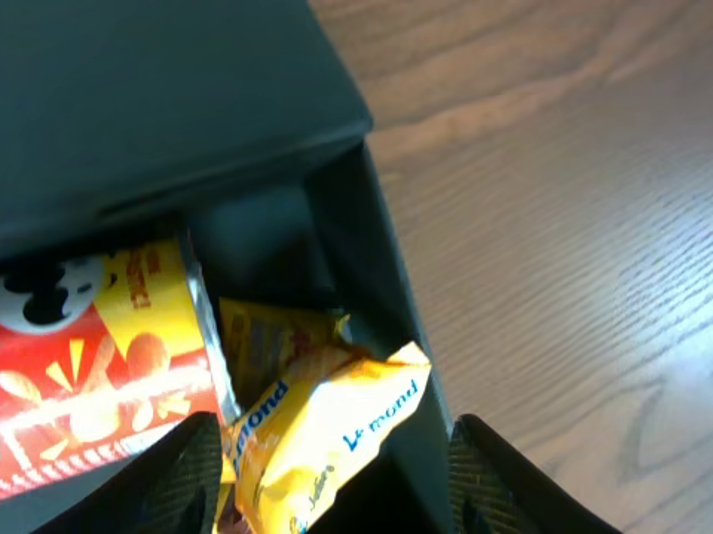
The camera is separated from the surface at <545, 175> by 26.3 centimeters.
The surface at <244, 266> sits 20.7 centimeters from the camera.
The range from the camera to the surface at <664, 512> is 30.3 centimeters.
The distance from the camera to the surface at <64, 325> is 12.6 centimeters.
